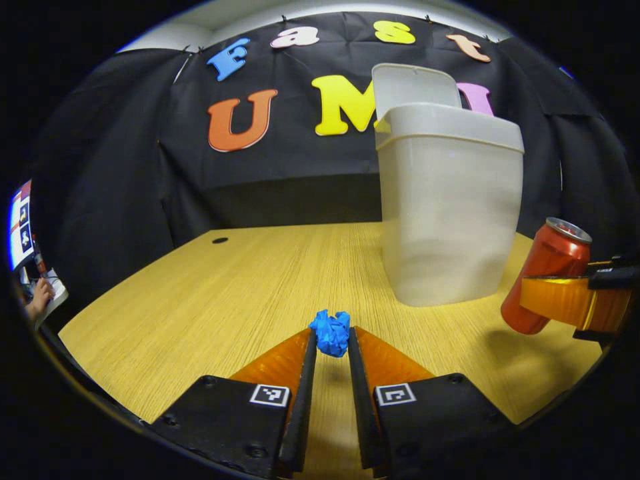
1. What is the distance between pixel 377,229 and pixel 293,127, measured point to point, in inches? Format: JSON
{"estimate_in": 18.3}
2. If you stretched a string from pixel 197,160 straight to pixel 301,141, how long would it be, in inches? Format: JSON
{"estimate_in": 15.8}
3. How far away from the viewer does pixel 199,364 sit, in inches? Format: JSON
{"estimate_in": 6.6}
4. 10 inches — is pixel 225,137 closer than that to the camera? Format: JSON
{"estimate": false}
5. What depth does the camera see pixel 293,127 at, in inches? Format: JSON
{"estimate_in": 24.0}
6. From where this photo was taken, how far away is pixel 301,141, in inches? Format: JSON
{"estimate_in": 24.5}
